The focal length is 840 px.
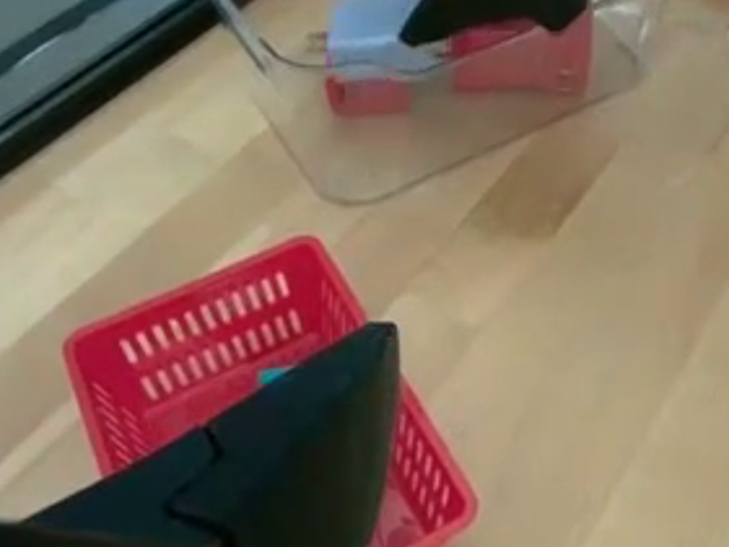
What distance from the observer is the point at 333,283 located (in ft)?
1.23

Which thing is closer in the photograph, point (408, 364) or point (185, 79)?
point (408, 364)

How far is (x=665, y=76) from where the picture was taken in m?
0.52

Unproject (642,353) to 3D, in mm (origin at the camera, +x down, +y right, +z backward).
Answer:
(39, 135, -397)

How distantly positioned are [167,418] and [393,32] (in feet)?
0.78

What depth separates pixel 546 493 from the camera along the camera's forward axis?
1.187 ft

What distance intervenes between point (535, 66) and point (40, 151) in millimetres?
296

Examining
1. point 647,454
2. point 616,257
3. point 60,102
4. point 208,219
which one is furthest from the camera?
point 60,102

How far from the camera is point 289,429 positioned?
7.8 centimetres

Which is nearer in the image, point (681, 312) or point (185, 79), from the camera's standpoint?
point (681, 312)

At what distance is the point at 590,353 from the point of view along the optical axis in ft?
1.31

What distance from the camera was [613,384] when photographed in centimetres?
39.0

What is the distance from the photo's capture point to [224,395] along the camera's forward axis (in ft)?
1.33

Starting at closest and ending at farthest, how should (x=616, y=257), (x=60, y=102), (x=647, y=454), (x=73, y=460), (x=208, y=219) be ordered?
(x=647, y=454), (x=73, y=460), (x=616, y=257), (x=208, y=219), (x=60, y=102)

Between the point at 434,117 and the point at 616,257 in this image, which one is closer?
the point at 616,257

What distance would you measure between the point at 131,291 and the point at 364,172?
14.0 cm

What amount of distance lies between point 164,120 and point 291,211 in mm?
115

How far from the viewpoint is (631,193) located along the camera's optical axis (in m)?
0.46

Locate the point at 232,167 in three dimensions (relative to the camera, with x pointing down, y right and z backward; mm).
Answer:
(-63, -75, -504)

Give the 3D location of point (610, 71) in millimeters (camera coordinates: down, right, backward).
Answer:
(-123, 150, -490)

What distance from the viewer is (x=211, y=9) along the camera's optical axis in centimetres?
58.2

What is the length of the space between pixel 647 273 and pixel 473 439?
0.13 meters

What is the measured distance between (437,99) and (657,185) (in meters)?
0.14
